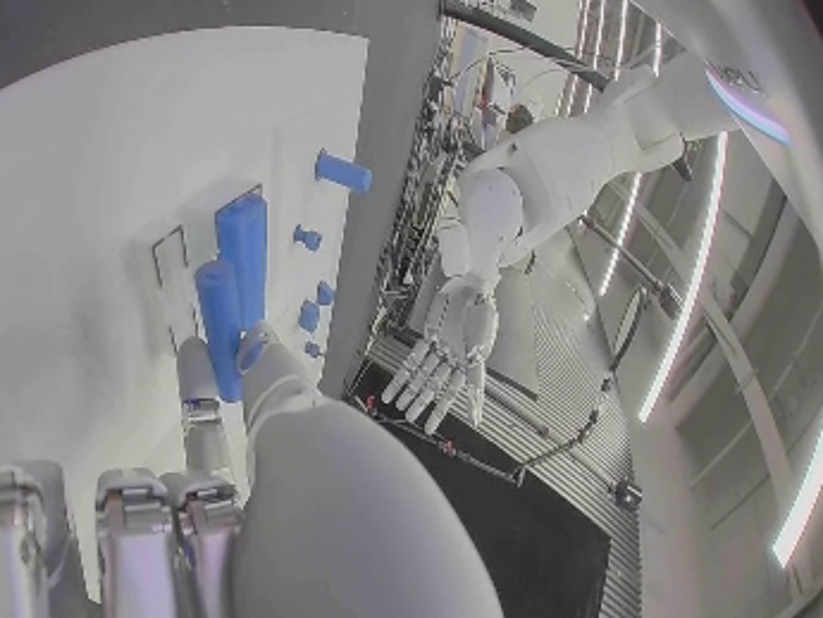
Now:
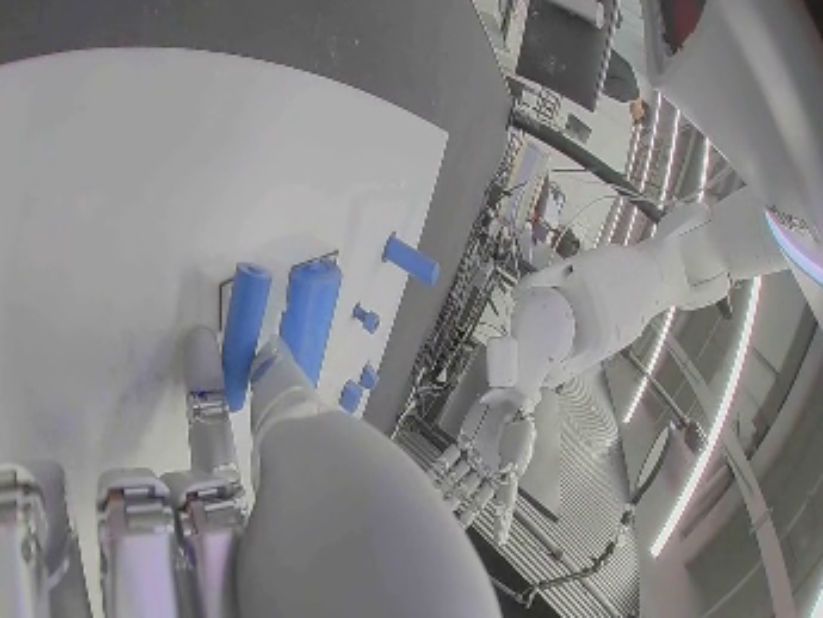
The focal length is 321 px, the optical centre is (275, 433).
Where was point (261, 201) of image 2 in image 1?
[179, 161]
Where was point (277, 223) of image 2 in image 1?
[199, 175]
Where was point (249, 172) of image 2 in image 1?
[163, 139]
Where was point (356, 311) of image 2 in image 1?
[297, 234]
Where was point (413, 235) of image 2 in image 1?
[347, 147]
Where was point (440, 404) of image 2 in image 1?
[409, 305]
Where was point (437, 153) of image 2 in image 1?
[359, 61]
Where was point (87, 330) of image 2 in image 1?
[45, 323]
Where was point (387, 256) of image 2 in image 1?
[320, 174]
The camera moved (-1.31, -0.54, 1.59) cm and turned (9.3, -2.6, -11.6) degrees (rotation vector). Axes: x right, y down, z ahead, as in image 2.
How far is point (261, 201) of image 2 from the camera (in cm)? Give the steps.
Match in image 1: (179, 161)
Lens distortion: too large to triangulate
Depth ≈ 12.5 cm
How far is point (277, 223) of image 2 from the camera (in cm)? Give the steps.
Match in image 1: (199, 175)
Lens distortion: too large to triangulate
Depth ≈ 13.8 cm
